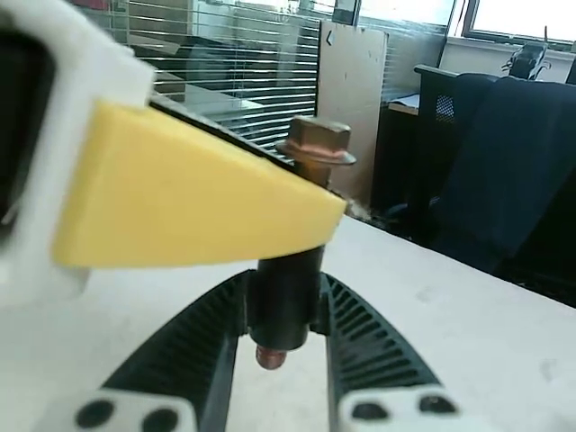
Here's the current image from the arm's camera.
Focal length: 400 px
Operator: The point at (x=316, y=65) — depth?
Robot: Estimated at 142 centimeters.
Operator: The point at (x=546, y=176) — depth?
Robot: Estimated at 46 centimeters.
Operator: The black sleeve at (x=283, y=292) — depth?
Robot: Estimated at 12 centimeters.
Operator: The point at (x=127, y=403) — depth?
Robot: Estimated at 7 centimeters.
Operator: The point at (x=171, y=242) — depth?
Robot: Estimated at 7 centimeters.
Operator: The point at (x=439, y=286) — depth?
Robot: Estimated at 42 centimeters.
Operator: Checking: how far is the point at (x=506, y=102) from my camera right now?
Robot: The point at (x=506, y=102) sits about 46 centimeters away.
